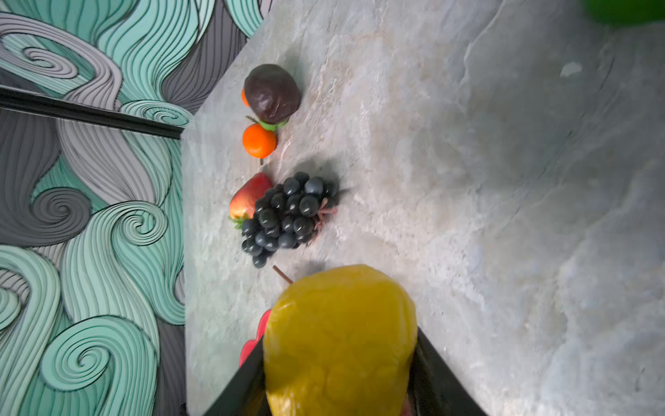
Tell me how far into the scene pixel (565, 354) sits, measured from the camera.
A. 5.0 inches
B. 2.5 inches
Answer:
A
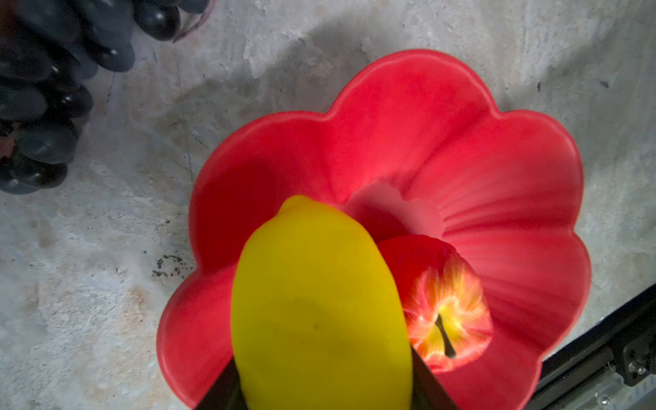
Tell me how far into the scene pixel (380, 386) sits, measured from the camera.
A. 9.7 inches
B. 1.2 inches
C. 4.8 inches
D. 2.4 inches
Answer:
D
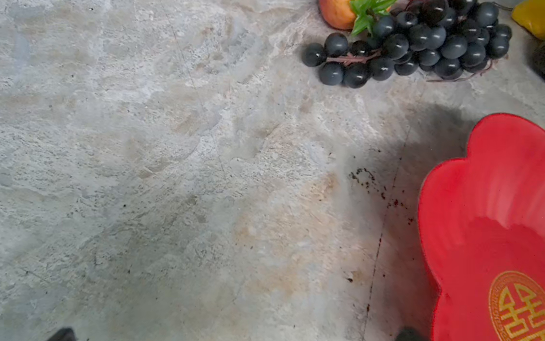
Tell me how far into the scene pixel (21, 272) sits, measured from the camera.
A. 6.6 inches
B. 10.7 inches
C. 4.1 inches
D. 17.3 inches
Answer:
A
